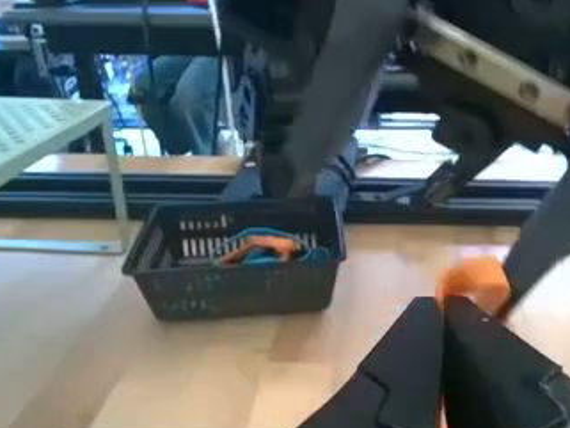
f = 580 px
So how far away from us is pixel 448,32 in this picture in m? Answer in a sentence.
The scene depth at pixel 448,32 is 0.163 m.
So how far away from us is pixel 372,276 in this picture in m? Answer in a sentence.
The scene depth at pixel 372,276 is 0.488 m.
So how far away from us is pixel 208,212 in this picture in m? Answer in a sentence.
The scene depth at pixel 208,212 is 0.511 m.
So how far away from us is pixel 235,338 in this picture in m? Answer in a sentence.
The scene depth at pixel 235,338 is 0.429 m.
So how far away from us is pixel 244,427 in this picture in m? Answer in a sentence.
The scene depth at pixel 244,427 is 0.352 m.
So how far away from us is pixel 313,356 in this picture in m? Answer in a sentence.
The scene depth at pixel 313,356 is 0.405 m.
